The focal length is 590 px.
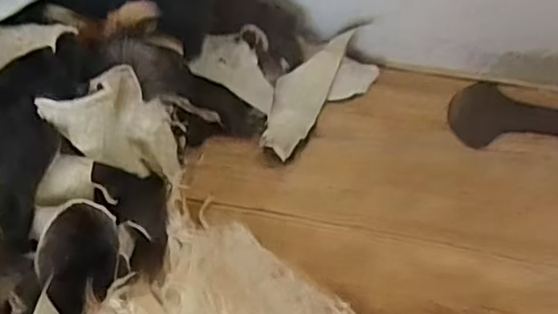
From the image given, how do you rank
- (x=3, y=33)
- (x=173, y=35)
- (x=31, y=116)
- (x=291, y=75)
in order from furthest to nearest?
(x=291, y=75) > (x=173, y=35) > (x=3, y=33) > (x=31, y=116)

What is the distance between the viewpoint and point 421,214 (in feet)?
1.621

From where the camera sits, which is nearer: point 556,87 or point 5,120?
point 5,120

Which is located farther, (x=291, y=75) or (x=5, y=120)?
(x=291, y=75)

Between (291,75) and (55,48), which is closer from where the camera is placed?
(55,48)

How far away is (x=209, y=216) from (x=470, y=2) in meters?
0.372

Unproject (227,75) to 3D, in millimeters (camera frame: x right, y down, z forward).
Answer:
(-49, -77, 591)

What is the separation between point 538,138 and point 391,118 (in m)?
0.141

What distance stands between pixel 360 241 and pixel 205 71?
0.237 metres

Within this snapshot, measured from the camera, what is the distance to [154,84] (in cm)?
44.3

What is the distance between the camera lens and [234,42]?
2.065 feet

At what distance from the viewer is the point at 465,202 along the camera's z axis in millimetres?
503

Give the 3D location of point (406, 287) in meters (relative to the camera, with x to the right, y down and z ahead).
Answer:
(0.092, 0.094, 0.419)

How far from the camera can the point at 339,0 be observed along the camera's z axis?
0.682 metres

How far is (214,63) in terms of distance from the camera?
60.5 centimetres

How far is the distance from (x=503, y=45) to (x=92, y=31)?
0.414 m

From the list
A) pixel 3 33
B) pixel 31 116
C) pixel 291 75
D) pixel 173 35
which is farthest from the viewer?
pixel 291 75

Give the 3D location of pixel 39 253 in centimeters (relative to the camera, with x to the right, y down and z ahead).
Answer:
(-14.7, 6.0, 36.5)

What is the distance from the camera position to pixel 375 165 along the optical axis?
1.770ft

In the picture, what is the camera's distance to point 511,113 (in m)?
0.606

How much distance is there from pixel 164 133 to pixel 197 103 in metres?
0.096

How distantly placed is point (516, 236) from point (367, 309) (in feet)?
0.504

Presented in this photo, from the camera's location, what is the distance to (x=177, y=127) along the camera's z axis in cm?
51.9
